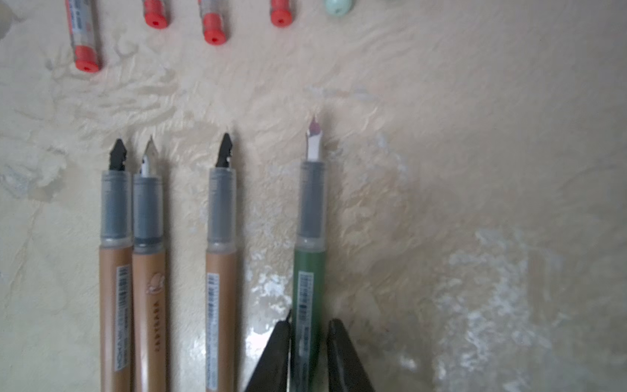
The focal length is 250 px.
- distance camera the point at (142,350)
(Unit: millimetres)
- Around 105 millimetres.
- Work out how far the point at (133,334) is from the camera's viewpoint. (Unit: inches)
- Around 4 inches.
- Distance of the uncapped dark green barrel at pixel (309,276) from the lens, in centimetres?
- Around 9 centimetres.
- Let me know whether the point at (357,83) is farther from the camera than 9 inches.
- Nope.
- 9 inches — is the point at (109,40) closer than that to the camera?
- Yep.
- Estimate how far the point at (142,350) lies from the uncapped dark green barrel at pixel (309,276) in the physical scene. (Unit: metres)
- Around 0.08 metres.
